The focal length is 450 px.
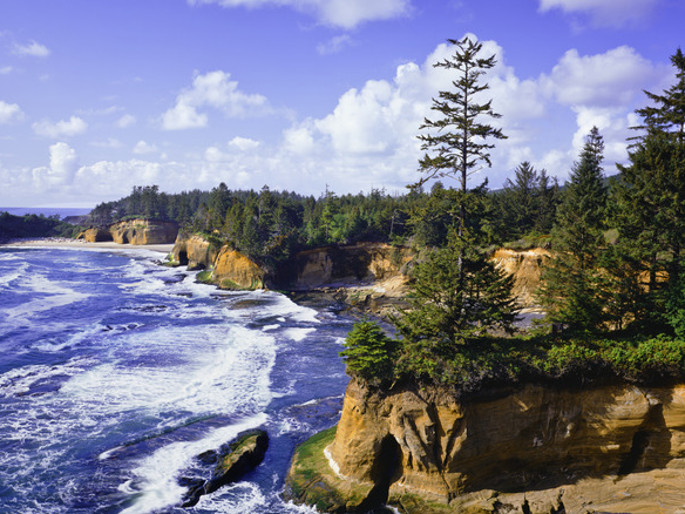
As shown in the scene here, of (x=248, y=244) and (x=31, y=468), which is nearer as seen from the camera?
(x=31, y=468)

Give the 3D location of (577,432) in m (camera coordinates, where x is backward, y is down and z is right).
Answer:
(-20.79, 7.82, 10.45)

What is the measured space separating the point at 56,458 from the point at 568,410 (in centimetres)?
2591

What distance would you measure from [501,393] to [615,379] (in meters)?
5.06

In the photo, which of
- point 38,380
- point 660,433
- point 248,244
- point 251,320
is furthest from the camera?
point 248,244

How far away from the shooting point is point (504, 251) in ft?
197

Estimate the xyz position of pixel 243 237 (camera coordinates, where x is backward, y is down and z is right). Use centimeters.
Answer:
(-7566, -325, -1677)

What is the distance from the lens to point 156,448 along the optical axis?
24994mm

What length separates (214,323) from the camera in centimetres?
5305

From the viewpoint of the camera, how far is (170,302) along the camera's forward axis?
6462 centimetres

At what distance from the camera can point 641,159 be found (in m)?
26.3

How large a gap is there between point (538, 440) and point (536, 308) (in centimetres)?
3479

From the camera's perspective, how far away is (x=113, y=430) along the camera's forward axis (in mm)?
26952

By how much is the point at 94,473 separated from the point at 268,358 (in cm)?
1956

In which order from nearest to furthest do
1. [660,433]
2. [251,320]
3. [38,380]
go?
[660,433]
[38,380]
[251,320]

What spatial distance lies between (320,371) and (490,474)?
64.0ft

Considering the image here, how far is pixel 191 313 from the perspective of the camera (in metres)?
57.6

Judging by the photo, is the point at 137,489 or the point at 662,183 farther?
the point at 662,183

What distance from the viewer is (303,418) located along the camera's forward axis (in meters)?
29.8

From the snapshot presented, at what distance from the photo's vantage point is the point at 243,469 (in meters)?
23.7

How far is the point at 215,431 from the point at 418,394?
13601 millimetres

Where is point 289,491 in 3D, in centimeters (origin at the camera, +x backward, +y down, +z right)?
(-2202, 1140, -263)

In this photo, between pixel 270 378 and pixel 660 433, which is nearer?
pixel 660 433
